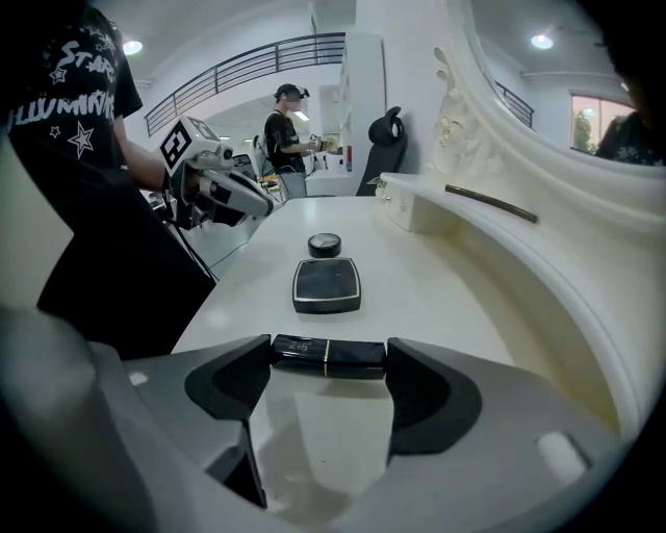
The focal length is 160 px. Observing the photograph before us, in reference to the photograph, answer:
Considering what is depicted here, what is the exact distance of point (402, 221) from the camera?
286 mm

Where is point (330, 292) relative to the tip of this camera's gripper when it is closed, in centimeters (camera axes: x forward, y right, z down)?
(3.5, 0.7, -2.6)

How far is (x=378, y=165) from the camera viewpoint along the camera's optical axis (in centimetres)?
72.0

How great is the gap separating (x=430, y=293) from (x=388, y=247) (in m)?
0.102

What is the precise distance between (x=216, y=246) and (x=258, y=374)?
2.132m

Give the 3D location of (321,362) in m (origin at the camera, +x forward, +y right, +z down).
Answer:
(0.091, -0.006, 0.064)

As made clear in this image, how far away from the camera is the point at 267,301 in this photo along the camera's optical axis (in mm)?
163

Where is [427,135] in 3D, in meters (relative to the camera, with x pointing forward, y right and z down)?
(0.429, 0.355, -0.465)

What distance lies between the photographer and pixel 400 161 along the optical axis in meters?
0.537

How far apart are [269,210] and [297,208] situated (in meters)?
0.261

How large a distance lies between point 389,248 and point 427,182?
164 mm

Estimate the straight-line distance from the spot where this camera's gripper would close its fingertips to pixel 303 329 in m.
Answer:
0.031

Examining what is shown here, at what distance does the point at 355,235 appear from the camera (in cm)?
27.5

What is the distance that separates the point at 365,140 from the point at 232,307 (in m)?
1.288

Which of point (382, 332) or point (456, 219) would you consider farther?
point (456, 219)

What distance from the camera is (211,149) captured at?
0.533 ft

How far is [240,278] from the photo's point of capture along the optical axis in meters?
0.198

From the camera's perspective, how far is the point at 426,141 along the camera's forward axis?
0.443 m

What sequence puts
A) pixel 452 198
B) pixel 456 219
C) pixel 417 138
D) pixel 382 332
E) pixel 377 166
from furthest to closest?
pixel 377 166 → pixel 417 138 → pixel 456 219 → pixel 452 198 → pixel 382 332

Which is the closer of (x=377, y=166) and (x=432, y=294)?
(x=432, y=294)

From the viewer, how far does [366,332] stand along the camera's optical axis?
12.6 centimetres

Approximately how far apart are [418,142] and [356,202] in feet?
1.358

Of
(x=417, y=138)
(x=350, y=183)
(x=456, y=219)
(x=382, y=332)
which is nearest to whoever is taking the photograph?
(x=382, y=332)

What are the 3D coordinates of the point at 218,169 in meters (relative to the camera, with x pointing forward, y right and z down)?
(0.181, -0.163, -0.136)

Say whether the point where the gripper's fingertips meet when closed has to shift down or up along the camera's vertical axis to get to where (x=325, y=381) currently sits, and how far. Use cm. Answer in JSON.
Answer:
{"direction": "down", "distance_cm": 3.1}

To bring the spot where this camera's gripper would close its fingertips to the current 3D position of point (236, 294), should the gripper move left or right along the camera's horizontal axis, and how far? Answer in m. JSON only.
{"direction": "left", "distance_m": 0.107}

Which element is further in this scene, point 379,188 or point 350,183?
point 350,183
